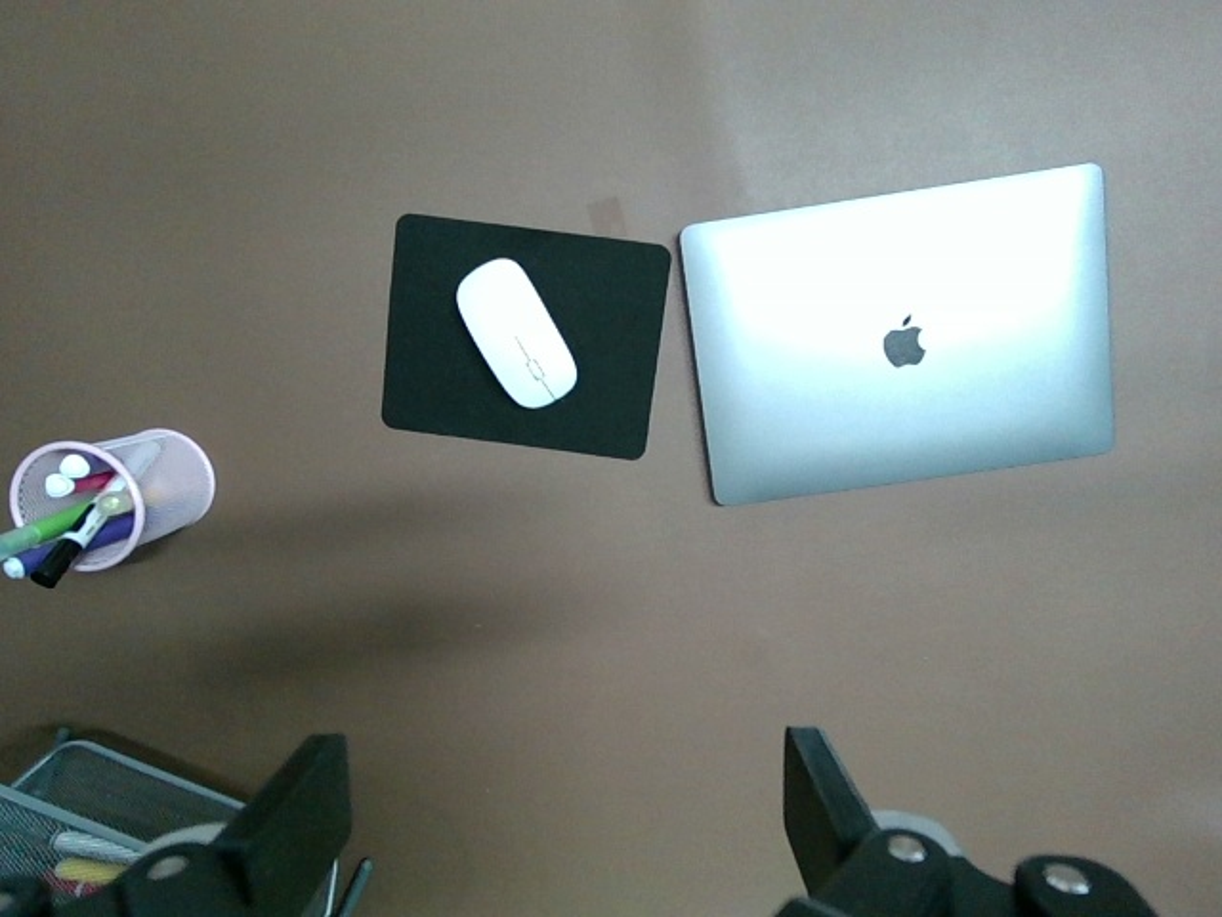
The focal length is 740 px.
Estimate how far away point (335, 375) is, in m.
0.573
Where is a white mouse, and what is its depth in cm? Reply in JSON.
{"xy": [510, 325], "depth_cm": 53.8}
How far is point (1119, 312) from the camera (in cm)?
54.1
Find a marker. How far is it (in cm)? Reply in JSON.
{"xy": [117, 530], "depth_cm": 52.3}
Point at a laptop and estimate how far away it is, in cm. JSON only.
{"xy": [909, 335], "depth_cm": 54.3}
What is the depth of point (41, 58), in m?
0.542
